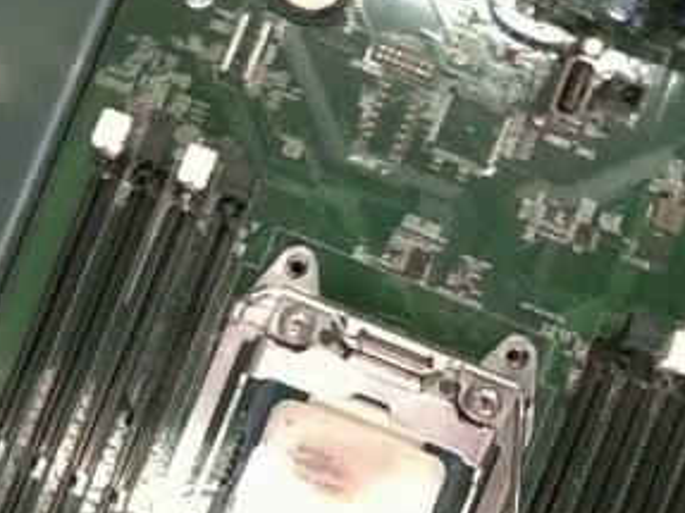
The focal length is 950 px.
From where the picture was taken, pixel <17, 411> is about 22 cm away.
Straight-line distance, pixel <187, 277> to pixel <180, 146>: 3 cm.
Relative to the camera, pixel <180, 146> sits at a depth of 22 cm.
Along the camera's viewing axis, pixel <187, 277> is 22 cm out.
In camera coordinates, pixel <139, 58> has a depth of 22 cm.
